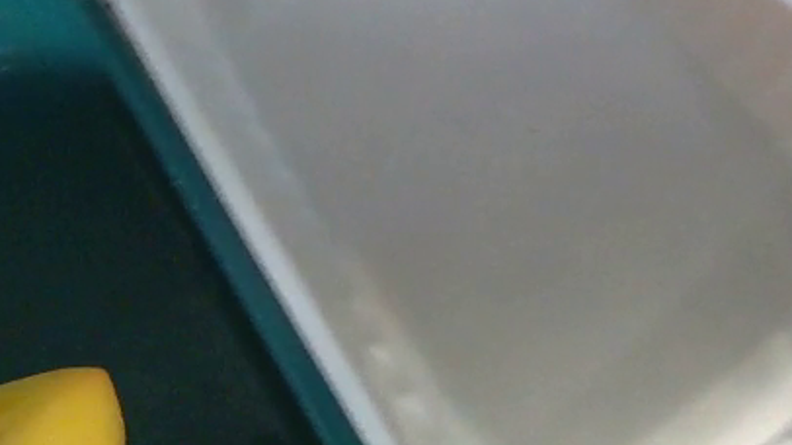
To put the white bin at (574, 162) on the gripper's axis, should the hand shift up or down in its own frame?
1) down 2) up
1
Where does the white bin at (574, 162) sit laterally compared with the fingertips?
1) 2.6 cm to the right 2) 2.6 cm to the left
1
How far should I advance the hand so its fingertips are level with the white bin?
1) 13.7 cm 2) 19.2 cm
1
